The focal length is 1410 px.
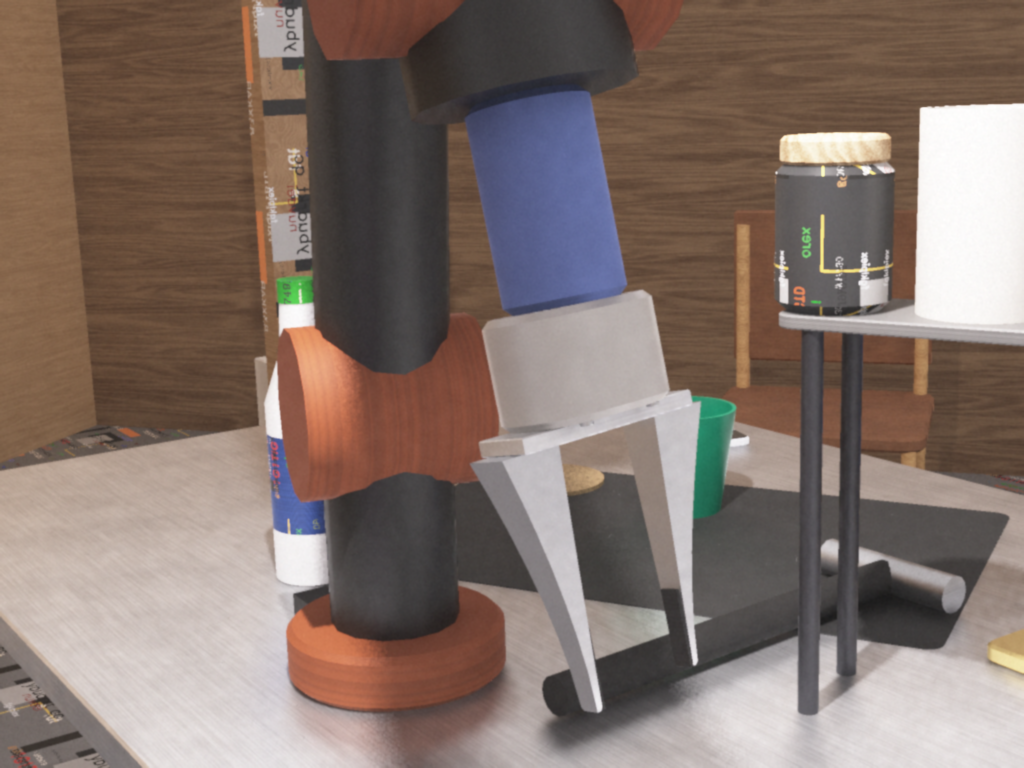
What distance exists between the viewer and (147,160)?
4703 mm

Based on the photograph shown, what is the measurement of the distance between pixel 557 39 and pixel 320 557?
674mm

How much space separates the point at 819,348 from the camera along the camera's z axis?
0.788 meters

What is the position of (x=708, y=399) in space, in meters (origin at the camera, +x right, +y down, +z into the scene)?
(0.174, 0.014, 1.250)

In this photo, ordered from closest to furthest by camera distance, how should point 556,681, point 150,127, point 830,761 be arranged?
point 830,761
point 556,681
point 150,127

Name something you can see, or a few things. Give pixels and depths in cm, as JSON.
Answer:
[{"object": "jar", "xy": [834, 224], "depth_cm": 76.6}]

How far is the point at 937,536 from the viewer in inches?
44.90

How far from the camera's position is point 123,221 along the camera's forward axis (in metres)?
4.783

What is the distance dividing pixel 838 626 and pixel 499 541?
354 millimetres

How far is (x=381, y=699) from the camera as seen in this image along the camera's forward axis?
851mm

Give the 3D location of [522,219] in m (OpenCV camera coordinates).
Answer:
(0.004, -0.057, 0.487)

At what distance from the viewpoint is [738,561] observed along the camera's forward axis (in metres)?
1.097

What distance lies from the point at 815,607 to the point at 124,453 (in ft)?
2.933

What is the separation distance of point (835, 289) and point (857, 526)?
0.562 ft

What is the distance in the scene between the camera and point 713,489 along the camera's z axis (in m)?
1.205

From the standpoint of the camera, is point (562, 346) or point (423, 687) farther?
point (423, 687)

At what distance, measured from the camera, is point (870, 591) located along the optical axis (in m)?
0.989

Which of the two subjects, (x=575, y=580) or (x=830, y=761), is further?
(x=830, y=761)
